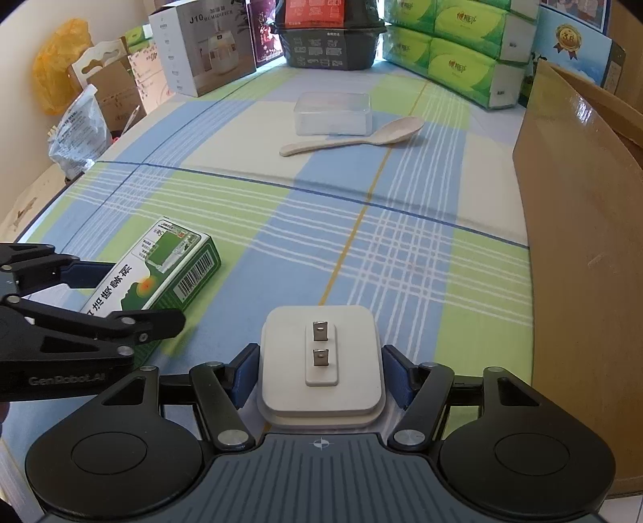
Find the distance between the point at 324,220 and the camera. In cm, please. About 24.8 centimeters.
Check whether the distance from the camera to the point at 218,77 exceeds 30 centimeters. Yes.
For this photo, is the point at 465,301 or the point at 521,204 closer to the camera? The point at 465,301.
Can you tell me which is farther away, the point at 215,271 or the point at 424,348? The point at 215,271.
Guess how far the point at 441,250 is from the lens. In cm, please. About 22.5 centimeters.
Please determine how far apart the point at 218,77 and the point at 215,271 are. In cm, please. About 44.0 centimeters.
How far does the point at 521,204 sit from the point at 465,301, in cm? About 14.7 centimeters.
